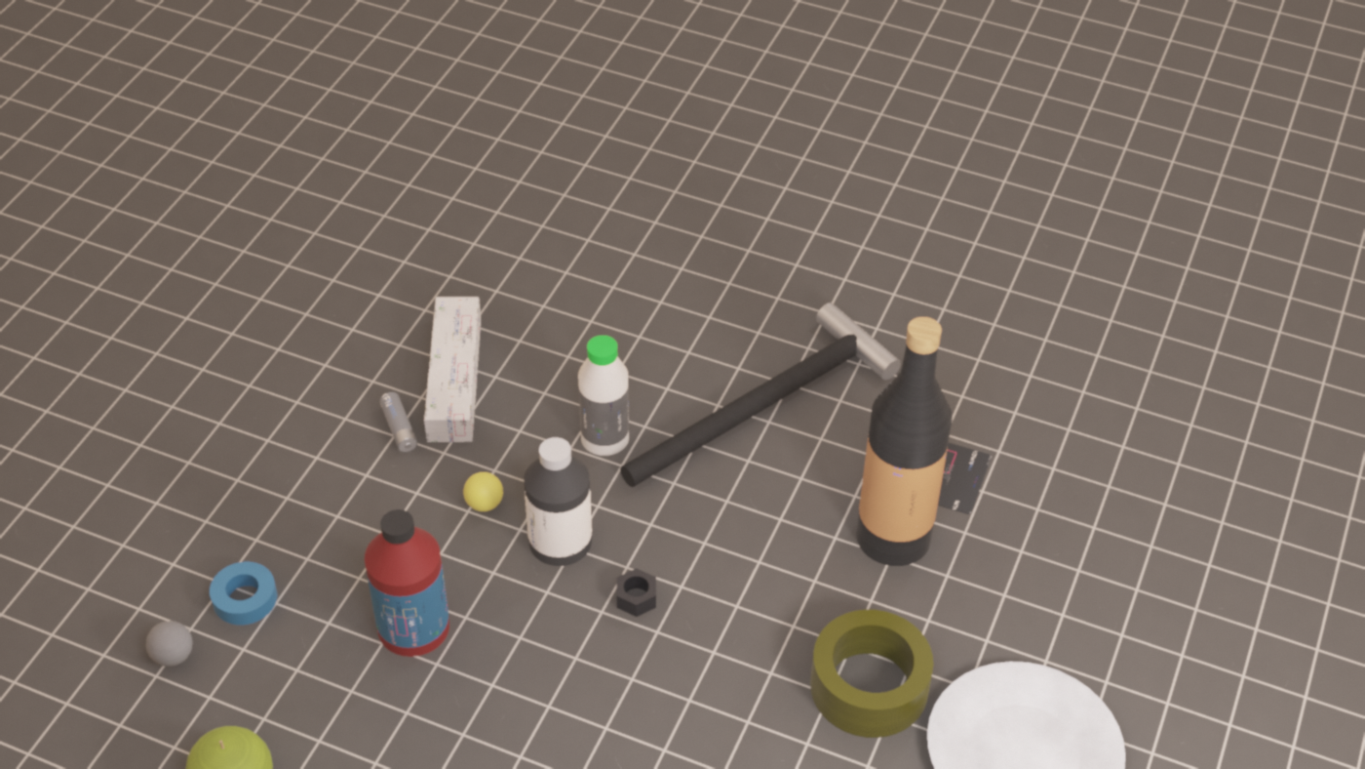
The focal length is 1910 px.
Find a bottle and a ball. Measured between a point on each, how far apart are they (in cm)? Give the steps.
Bottle: pixel (906, 455), depth: about 178.4 cm
Ball: pixel (169, 643), depth: about 179.0 cm
Difference in the image plane: about 71.3 cm
Depth difference = 179.0 - 178.4 = 0.6 cm
Straight-line distance = sqrt(difference in the image plane^2 + depth difference^2) = sqrt(71.3^2 + 0.6^2) = 71.3 cm
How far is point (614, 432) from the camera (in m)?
1.98
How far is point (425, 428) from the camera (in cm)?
199.6
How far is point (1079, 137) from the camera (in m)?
2.36
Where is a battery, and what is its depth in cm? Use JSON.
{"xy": [398, 422], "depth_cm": 200.3}
